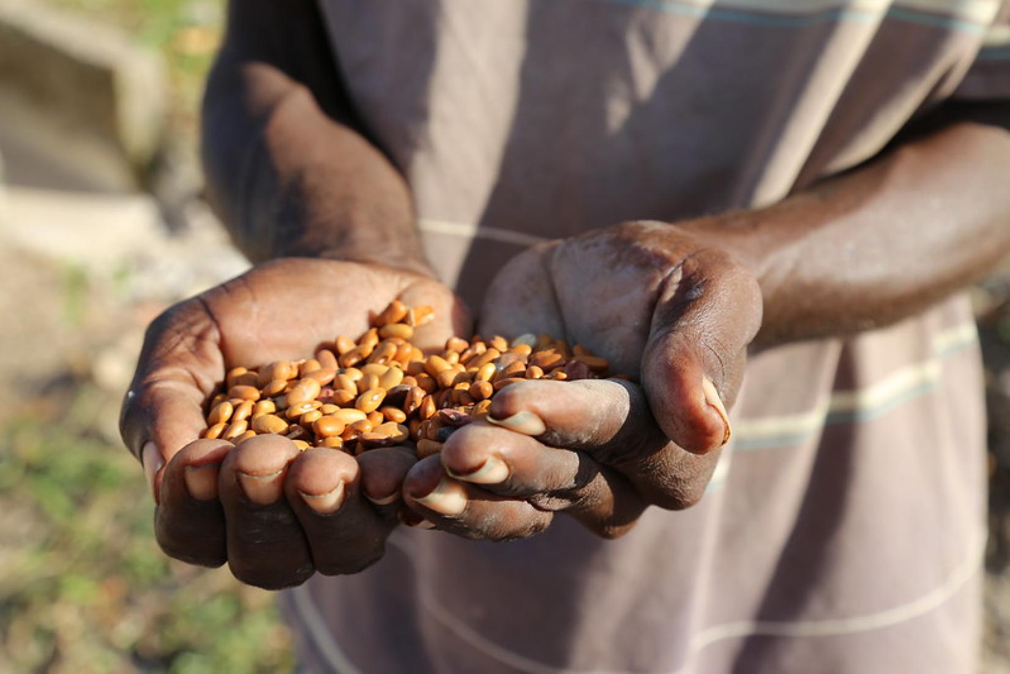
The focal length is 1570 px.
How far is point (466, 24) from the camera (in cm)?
59.3
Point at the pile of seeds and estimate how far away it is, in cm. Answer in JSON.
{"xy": [388, 385], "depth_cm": 54.2}
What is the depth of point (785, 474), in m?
0.610
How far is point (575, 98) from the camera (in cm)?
59.4
